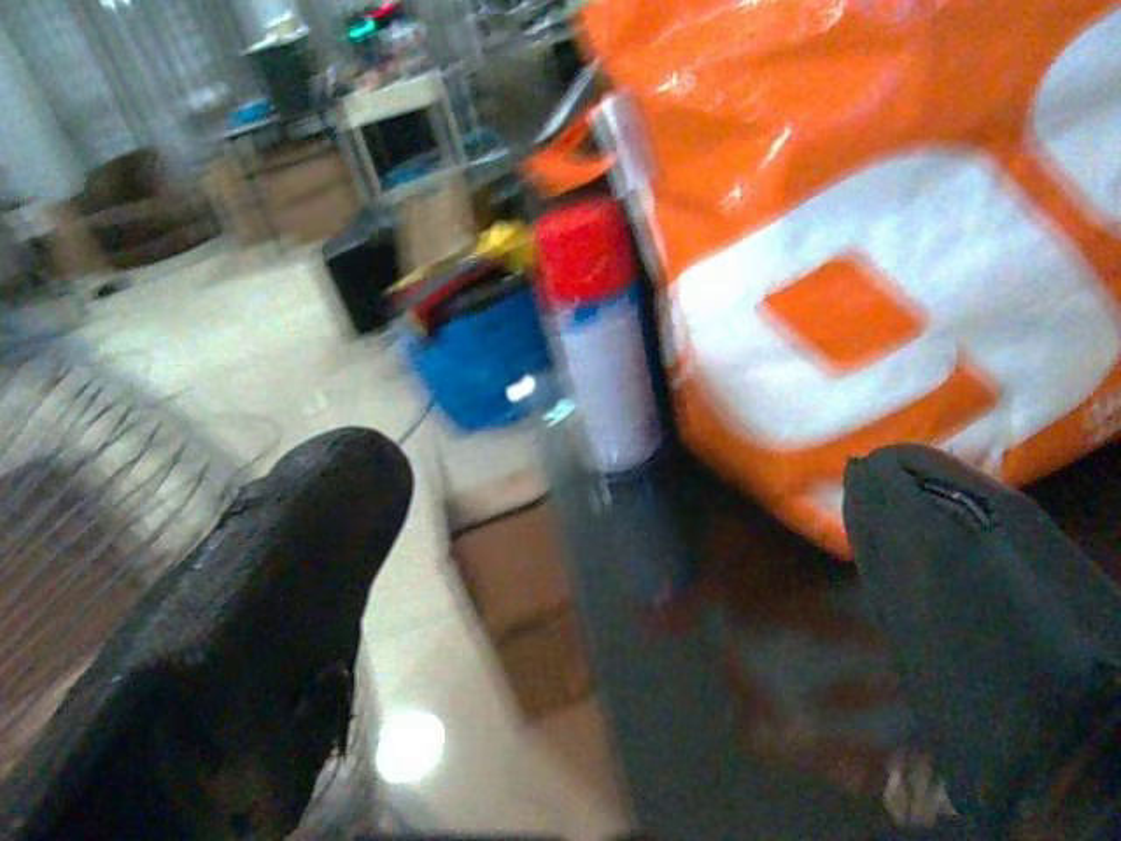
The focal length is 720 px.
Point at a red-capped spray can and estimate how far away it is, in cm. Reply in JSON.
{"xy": [585, 258], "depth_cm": 44.1}
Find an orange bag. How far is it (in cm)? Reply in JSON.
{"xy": [878, 202], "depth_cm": 31.0}
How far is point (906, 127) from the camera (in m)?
0.295
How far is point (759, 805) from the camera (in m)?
0.323
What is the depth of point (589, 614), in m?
0.450
